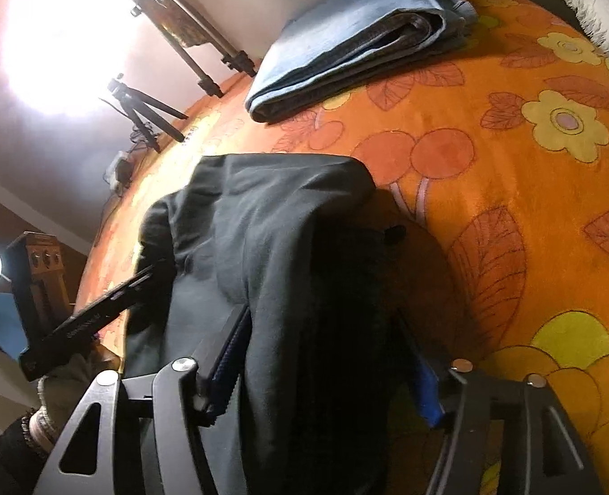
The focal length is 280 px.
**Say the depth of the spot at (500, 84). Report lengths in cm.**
13.7 cm

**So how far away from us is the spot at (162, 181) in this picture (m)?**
0.400 m

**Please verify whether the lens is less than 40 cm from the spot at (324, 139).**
yep

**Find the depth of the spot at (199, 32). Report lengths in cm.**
36.7 cm

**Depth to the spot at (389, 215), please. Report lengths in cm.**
14.8 cm

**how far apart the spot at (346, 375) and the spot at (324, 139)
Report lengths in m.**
0.175 m

